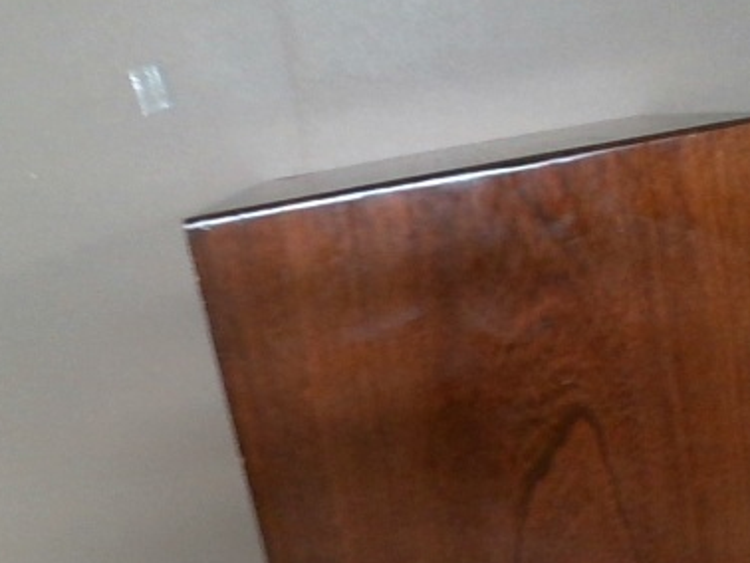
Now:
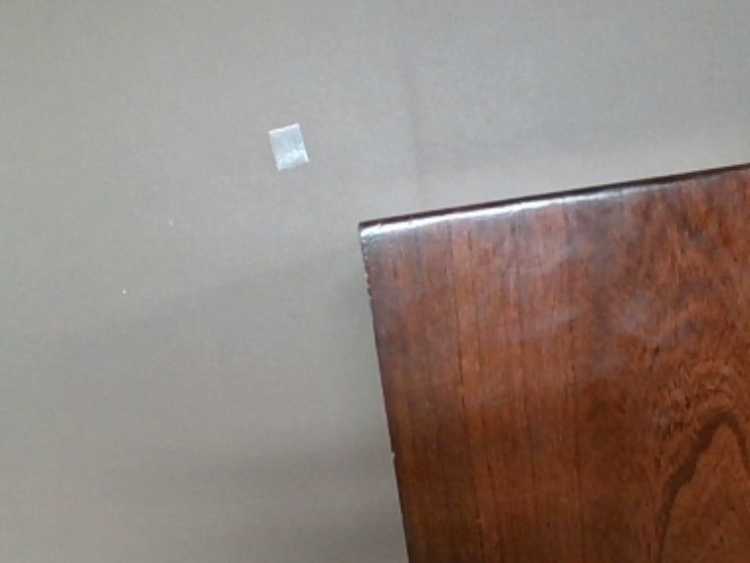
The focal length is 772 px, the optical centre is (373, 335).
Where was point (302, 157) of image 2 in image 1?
[168, 100]
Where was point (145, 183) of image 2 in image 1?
[0, 133]
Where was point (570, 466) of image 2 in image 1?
[424, 465]
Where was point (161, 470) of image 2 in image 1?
[53, 432]
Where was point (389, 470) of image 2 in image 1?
hidden
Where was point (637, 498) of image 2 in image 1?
[494, 494]
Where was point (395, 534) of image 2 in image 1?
hidden
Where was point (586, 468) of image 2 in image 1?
[440, 467]
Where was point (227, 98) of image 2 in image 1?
[79, 33]
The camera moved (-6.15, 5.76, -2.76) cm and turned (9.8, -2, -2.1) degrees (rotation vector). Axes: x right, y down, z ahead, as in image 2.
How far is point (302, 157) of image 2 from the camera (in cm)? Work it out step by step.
In image 1: (168, 100)
Lens distortion: small
Without the rotation = (168, 100) rotated by (-9.8, 2, 2.1) degrees = (210, 233)
Shift in x = 210 - 302 = -92 px
Pixels from centre = 210 - 373 = -163 px
Depth = (focal length · move right - pixels from centre · move ahead) / shift = (772 · (-6.15) - (-163) · (-2.76)) / (-92) = (-4747.8 - 449.88) / (-92) = -5197.68 / (-92) = 56.5 cm
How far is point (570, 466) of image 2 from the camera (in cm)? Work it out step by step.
In image 1: (424, 465)
Lens distortion: small
Without the rotation = (424, 465) rotated by (-9.8, 2, 2.1) degrees = (447, 609)
Shift in y = 609 - 466 = 143 px
Pixels from centre = 609 - 335 = 274 px
Depth = (focal length · move down - pixels from centre · move ahead) / shift = (772 · 5.76 - 274 · (-2.76)) / 143 = (4446.72 - (-756.24)) / 143 = 5202.96 / 143 = 36.4 cm
